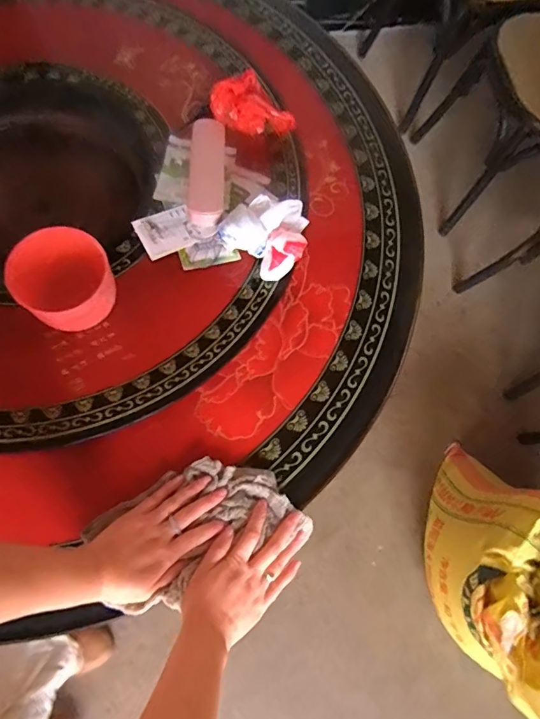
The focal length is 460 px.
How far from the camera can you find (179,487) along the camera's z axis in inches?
21.60

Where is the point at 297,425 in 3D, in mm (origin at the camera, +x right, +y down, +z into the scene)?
(37, 89, 607)

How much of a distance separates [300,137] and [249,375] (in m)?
0.407

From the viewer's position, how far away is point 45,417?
0.542m

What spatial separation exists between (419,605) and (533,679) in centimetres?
34.2

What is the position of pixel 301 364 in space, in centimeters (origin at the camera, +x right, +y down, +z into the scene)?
(4.4, 0.8, 63.5)

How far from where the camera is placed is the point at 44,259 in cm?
50.4

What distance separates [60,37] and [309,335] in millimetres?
721

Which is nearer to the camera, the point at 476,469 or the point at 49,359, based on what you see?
the point at 49,359

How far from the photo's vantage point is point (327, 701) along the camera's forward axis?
3.430 feet

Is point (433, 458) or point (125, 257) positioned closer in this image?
point (125, 257)

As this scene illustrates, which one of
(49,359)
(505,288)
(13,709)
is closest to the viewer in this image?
(49,359)

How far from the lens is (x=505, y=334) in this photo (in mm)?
1403

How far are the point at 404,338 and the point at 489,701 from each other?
960 mm

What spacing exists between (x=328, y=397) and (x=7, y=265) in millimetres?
417

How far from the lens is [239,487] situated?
0.557 m

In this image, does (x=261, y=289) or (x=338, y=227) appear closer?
(x=261, y=289)

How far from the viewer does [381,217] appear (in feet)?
2.340

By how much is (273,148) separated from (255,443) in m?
0.440

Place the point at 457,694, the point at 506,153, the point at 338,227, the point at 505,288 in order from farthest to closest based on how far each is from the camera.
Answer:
the point at 505,288 → the point at 506,153 → the point at 457,694 → the point at 338,227

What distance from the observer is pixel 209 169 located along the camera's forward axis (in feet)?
2.030

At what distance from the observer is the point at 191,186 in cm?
59.7

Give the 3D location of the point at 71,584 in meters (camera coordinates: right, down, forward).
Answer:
(-0.199, 0.225, 0.456)
